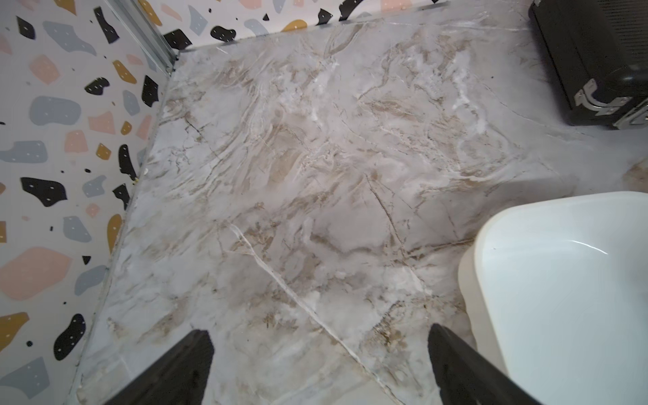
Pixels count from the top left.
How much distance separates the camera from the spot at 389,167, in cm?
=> 27.9
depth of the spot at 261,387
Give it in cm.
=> 21.6
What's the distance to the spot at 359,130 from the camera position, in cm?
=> 30.6
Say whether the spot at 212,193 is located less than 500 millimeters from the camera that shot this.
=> Yes
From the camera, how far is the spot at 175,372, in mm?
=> 71
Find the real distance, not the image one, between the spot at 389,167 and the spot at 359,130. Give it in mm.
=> 67
